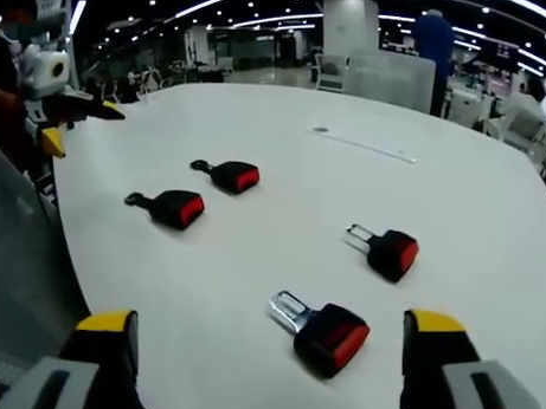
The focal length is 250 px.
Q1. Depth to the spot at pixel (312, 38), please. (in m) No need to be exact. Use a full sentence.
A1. Seen from the camera, the spot at pixel (312, 38) lies at a depth of 5.24 meters.

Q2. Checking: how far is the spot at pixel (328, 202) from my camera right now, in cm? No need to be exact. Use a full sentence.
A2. In camera coordinates, the spot at pixel (328, 202) has a depth of 35 centimeters.

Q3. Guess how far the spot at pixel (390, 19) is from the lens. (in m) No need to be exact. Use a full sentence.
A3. The spot at pixel (390, 19) appears at a camera distance of 4.56 meters.

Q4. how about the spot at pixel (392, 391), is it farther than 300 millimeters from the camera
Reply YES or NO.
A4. NO.

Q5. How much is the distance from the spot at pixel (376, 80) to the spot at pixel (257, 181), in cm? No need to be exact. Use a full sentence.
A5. The vector from the spot at pixel (376, 80) to the spot at pixel (257, 181) has a length of 101 centimeters.

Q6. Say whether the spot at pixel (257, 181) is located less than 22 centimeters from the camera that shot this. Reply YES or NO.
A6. NO.

